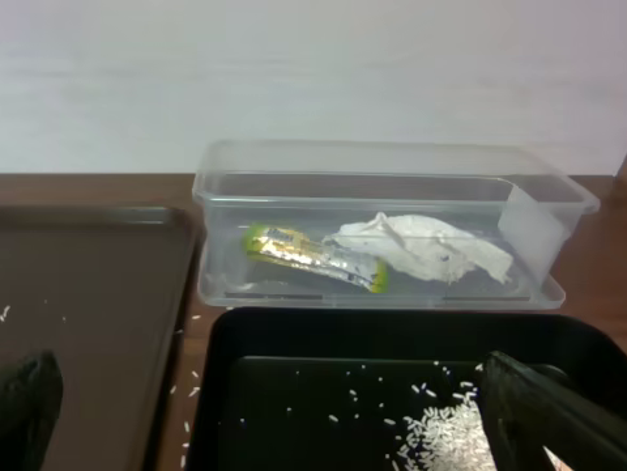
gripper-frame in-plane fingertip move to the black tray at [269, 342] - 0.3 centimeters to the right; 13.1 centimeters down
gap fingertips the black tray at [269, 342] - 22.1 centimeters
